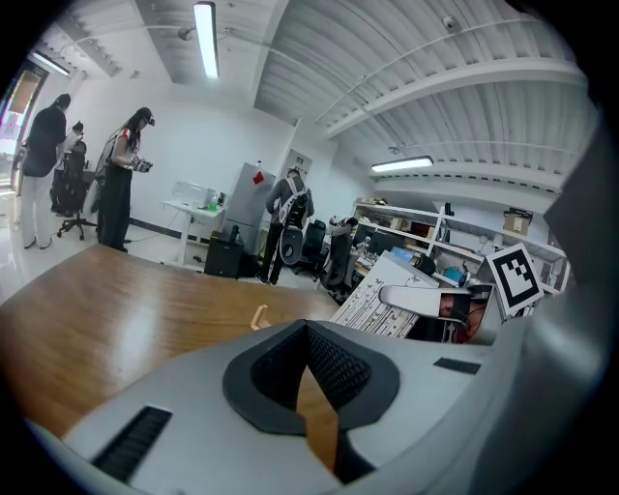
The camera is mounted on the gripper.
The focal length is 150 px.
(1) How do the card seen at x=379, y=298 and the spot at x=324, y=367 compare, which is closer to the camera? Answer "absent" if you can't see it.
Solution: the spot at x=324, y=367
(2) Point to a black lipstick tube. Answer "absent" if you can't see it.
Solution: absent
